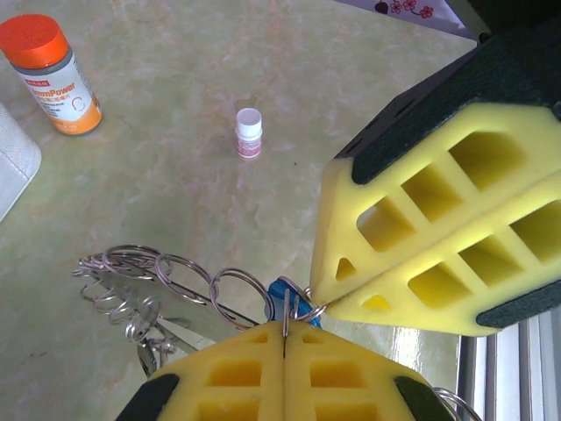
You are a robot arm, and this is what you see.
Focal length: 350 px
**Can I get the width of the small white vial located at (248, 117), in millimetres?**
About 26 mm, judging by the image.

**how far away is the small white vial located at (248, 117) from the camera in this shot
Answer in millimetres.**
That's 349 mm.

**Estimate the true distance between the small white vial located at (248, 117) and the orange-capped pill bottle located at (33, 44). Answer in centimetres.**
It comes to 19 cm.

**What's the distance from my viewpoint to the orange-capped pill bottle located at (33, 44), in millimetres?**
It's roughly 292 mm from the lens.

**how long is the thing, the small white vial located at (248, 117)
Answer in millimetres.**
55 mm end to end.

